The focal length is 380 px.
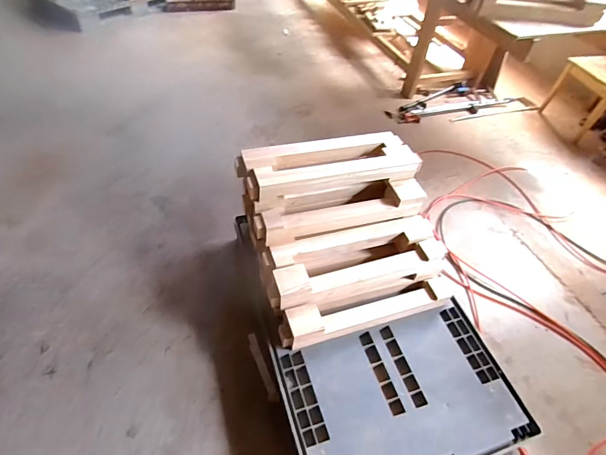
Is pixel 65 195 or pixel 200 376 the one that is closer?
pixel 200 376

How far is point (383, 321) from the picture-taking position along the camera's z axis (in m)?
1.411

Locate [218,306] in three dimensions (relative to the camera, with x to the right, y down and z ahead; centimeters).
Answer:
(-35.3, 32.8, 157.3)

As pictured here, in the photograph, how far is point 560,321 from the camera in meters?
1.641

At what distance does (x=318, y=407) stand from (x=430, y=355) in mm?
451

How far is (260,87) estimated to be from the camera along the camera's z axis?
2734 millimetres

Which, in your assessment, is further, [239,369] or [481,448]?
[239,369]

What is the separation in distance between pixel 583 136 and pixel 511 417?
1.776 metres

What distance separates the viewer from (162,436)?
4.065 ft

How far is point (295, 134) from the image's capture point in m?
2.388

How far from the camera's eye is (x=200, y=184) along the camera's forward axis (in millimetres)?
2017

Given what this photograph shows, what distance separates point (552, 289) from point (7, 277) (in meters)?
2.376

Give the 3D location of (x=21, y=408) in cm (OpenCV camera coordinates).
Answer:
(-95.9, 61.4, 128.0)

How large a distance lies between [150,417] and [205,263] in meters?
0.653

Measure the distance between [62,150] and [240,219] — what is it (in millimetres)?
1124

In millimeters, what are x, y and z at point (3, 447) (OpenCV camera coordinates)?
(-955, 700, 1199)

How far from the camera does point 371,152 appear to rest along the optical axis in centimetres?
151.2

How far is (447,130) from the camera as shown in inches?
94.68

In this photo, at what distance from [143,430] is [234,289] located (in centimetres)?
59.2

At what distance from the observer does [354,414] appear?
121.7 cm

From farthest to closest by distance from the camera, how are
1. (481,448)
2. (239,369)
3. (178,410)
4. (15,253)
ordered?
(15,253) → (239,369) → (178,410) → (481,448)

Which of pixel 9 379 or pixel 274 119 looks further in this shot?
pixel 274 119

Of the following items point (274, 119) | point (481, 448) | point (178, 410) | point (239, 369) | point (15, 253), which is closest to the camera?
point (481, 448)
